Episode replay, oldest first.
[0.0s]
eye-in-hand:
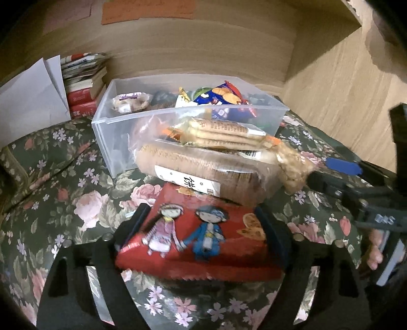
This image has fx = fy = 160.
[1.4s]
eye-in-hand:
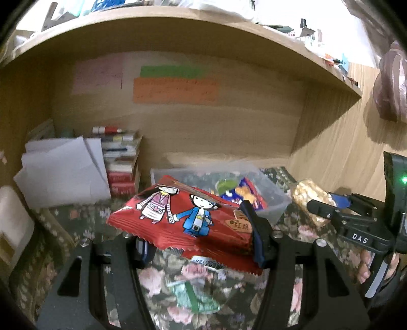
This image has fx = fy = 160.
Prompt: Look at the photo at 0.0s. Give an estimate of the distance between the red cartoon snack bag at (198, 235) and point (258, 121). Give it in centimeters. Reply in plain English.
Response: The direct distance between the red cartoon snack bag at (198, 235) and point (258, 121) works out to 17.3 cm.

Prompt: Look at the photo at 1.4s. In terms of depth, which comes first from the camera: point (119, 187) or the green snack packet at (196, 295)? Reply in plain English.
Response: Weighing point (119, 187) against the green snack packet at (196, 295) for camera distance, the nearer is the green snack packet at (196, 295).

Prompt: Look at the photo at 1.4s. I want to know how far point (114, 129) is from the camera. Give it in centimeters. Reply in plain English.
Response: Point (114, 129) is at a depth of 32.6 cm.

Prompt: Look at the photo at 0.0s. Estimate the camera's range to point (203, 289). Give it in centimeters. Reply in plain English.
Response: The range from the camera to point (203, 289) is 8.8 cm.

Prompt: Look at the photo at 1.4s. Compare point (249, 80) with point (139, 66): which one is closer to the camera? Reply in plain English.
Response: Between point (249, 80) and point (139, 66), the one more in the foreground is point (139, 66).

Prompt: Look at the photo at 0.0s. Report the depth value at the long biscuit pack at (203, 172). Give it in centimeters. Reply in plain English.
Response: Seen from the camera, the long biscuit pack at (203, 172) lies at a depth of 11.5 cm.

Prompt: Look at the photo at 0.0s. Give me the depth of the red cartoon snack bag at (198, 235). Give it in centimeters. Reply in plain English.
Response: The distance between the lens and the red cartoon snack bag at (198, 235) is 7.5 cm.

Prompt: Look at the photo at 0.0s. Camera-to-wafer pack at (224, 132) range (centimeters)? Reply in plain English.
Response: The distance between the lens and the wafer pack at (224, 132) is 13.1 cm.

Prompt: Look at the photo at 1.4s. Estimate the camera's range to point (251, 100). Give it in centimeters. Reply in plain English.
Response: From the lens, point (251, 100) is about 39.1 cm away.

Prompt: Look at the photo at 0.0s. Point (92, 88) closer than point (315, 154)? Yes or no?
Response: yes

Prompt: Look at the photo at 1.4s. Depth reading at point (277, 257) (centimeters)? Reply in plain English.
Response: Point (277, 257) sits 5.8 cm from the camera.

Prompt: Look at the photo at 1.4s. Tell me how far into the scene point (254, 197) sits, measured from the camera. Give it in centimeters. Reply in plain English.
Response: As far as I can tell, point (254, 197) is 28.9 cm from the camera.

